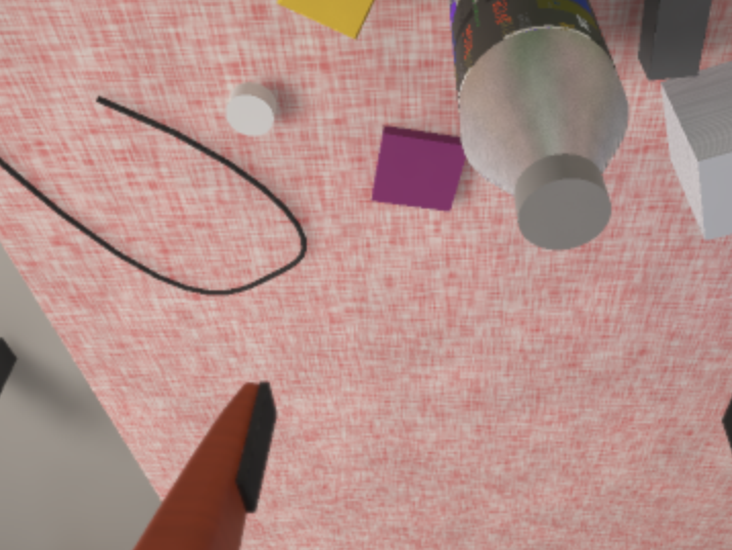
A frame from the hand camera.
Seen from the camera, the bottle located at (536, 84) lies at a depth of 24 cm.
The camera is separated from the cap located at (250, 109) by 38 cm.
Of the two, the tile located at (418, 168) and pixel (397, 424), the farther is pixel (397, 424).
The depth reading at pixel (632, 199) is 43 cm.
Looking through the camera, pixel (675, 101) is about 36 cm away.
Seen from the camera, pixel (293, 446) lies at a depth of 64 cm.
